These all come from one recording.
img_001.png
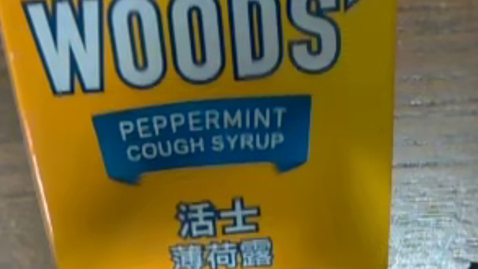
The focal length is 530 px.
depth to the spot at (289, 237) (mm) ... 86
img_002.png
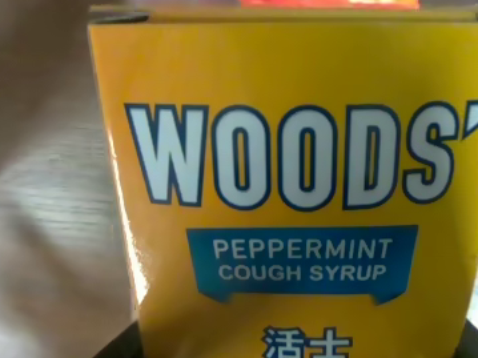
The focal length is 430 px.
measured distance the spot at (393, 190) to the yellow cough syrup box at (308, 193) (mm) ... 12
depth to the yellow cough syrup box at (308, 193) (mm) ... 60
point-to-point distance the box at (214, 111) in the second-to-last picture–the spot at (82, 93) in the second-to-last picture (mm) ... 19
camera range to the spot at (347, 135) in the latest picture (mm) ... 57
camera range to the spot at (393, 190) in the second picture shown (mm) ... 59
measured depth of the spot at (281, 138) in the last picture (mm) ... 58
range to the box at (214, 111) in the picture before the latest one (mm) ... 78
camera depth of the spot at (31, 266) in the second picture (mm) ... 309
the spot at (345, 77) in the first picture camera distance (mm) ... 77
